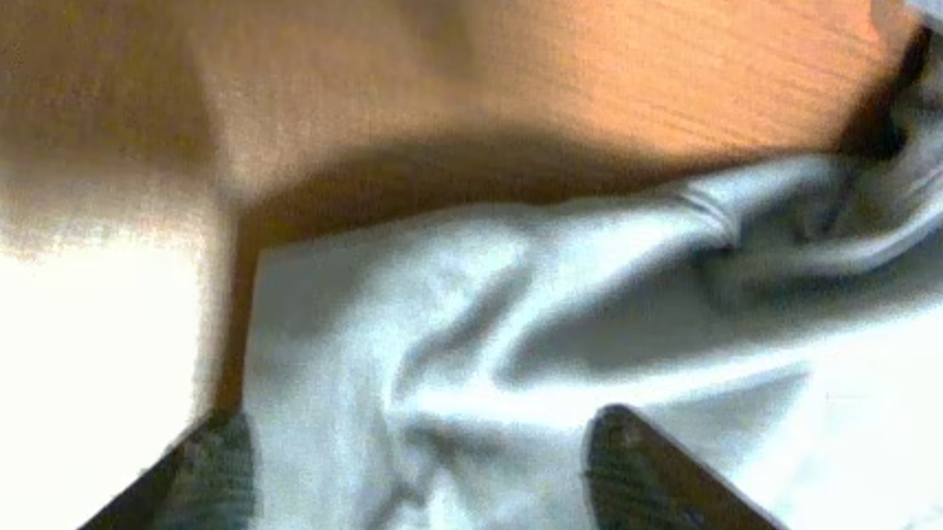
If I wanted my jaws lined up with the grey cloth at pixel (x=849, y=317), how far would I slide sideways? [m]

Estimate: 0.114 meters right.

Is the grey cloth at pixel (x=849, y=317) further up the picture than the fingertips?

Yes.

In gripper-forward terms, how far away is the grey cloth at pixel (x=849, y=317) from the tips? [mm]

I'd say 84 millimeters.

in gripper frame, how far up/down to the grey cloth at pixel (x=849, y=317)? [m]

It's 0.041 meters down in the gripper's frame.

